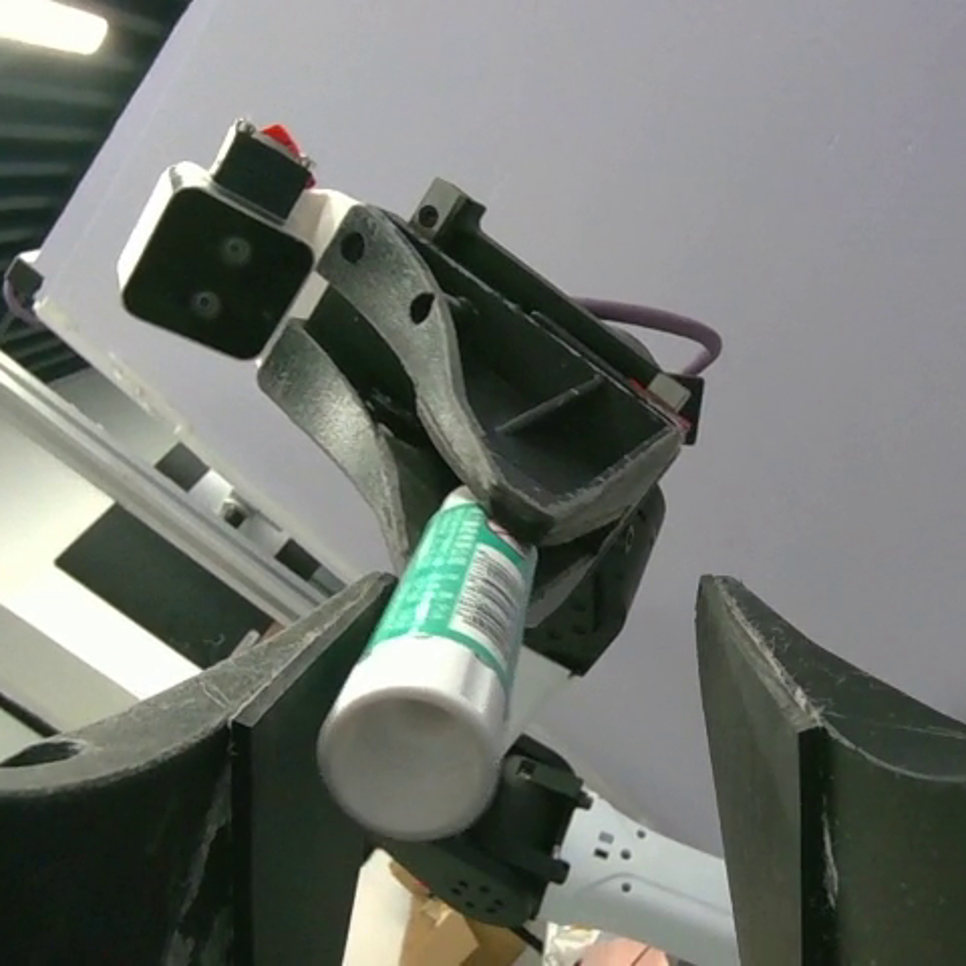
At what distance from the camera does the glue stick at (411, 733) appear (mm)? Digits only.
95
The gripper needs to line up with the glue stick; what side-to-side move does that take (mm)? Digits only. Count right as positive.
-13
